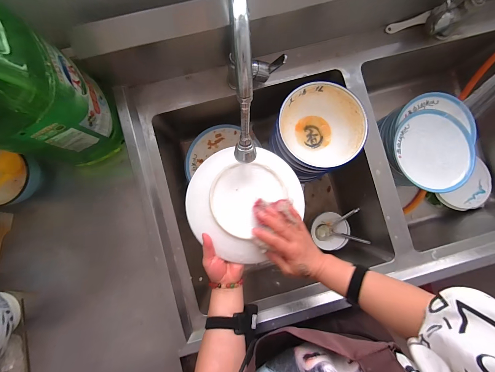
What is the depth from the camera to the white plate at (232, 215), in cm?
48.5
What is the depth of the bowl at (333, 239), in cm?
74.7
